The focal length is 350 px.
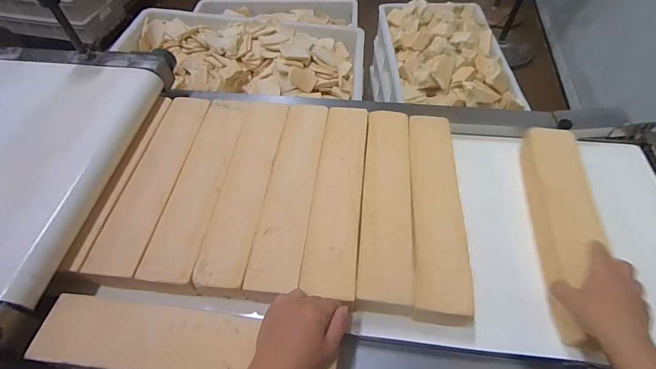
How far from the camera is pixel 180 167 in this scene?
56.7 centimetres

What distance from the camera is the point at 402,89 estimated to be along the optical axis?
1.155 meters

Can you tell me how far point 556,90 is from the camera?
214.0 cm

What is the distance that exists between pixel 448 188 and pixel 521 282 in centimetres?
17.5

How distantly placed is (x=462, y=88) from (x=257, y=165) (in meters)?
0.786

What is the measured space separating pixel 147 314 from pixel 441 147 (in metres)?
0.499

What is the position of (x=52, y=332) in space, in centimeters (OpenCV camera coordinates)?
(-31.9, 17.1, 40.5)

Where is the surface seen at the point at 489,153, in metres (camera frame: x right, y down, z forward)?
(0.316, -0.060, 0.676)

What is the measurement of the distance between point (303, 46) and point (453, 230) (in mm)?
654

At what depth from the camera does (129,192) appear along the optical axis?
21.09 inches

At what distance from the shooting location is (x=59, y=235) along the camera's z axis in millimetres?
465

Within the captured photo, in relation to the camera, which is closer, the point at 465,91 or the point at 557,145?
the point at 557,145

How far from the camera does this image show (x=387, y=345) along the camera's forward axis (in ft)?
1.500

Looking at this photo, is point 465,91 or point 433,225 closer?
point 433,225

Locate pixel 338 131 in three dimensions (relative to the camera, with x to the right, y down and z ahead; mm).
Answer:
(18, -95, 621)

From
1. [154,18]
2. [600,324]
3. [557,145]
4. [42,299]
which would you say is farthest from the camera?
[154,18]

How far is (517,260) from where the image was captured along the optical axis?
0.535m

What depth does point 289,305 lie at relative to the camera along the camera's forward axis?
0.389m

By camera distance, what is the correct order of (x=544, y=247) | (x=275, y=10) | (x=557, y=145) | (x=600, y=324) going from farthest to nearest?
(x=275, y=10) → (x=557, y=145) → (x=544, y=247) → (x=600, y=324)

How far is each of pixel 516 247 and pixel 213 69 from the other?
2.707 ft

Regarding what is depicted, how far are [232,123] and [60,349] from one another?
404 mm

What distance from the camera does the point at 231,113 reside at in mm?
649

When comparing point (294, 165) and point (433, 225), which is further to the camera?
point (294, 165)
